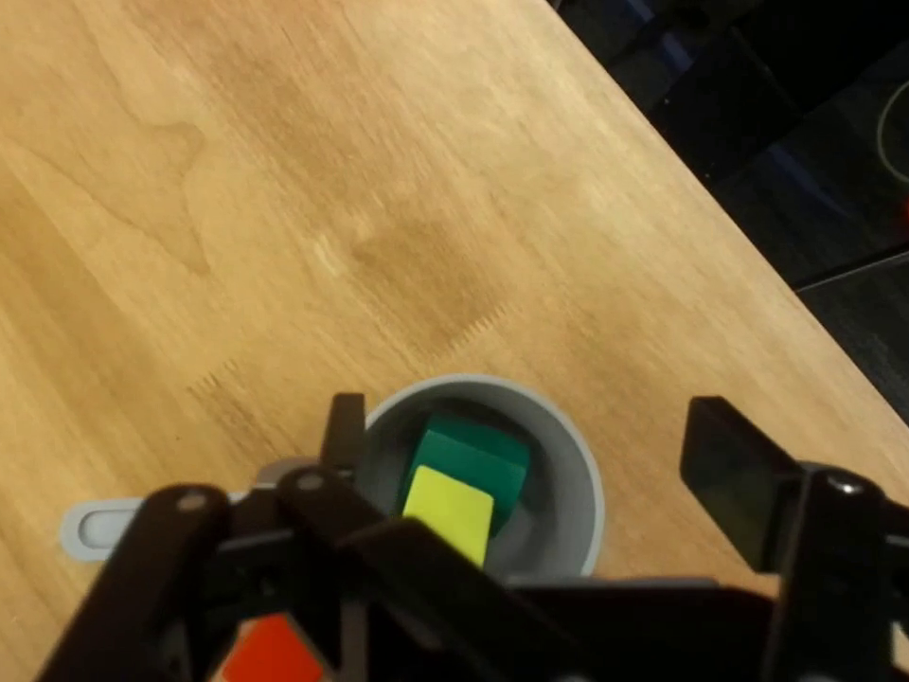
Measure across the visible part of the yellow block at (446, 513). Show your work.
Physical span: about 2.8 cm
Edge pixels: (407, 496), (488, 532)
Span in pixels = sqrt((488 - 407)^2 + (532 - 496)^2) = 89 px
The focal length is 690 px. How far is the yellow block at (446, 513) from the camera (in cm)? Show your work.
Depth = focal length * physical span / span in pixels = 690 * 2.8 / 89 = 21.7 cm
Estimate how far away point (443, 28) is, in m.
0.298
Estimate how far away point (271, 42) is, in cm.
29.5
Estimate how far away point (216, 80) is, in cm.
29.2
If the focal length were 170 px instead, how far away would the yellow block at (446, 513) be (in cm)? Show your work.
Depth = focal length * physical span / span in pixels = 170 * 2.8 / 89 = 5.3 cm
